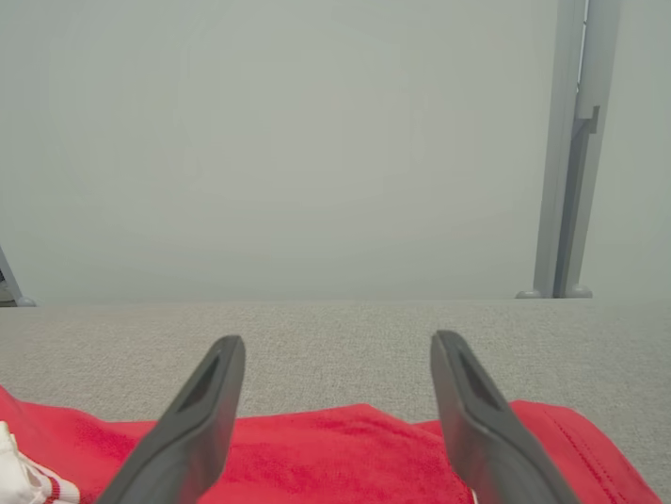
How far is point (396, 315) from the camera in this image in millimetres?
432

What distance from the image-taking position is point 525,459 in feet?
0.230

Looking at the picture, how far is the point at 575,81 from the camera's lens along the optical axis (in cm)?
62.5

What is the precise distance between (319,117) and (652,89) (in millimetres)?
431

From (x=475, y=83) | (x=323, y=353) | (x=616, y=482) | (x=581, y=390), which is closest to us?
(x=616, y=482)

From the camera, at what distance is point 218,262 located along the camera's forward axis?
0.790m

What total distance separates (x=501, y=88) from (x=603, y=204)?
221mm

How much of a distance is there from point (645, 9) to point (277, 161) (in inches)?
19.75

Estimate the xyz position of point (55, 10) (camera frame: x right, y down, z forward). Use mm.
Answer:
(-398, -341, 687)

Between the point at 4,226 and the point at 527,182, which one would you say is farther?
the point at 4,226

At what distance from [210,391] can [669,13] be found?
0.720 meters

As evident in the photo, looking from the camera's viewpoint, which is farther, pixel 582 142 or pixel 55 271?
pixel 55 271

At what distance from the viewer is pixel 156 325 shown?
0.450 metres

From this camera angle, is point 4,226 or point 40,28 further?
point 4,226

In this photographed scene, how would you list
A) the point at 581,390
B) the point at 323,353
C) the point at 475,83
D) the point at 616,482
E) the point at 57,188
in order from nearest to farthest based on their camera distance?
the point at 616,482
the point at 581,390
the point at 323,353
the point at 475,83
the point at 57,188

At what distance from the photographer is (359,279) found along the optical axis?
0.758 meters

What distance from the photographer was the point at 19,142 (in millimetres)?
772

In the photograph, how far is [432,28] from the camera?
0.626m

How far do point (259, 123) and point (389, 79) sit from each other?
0.194 meters

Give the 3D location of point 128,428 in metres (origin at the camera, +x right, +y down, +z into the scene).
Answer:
(-0.123, 0.104, 0.263)

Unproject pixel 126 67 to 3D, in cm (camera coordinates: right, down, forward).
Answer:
(-30.5, -26.6, 70.2)

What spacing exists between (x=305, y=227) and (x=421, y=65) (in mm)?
279

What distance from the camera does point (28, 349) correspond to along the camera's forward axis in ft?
1.398
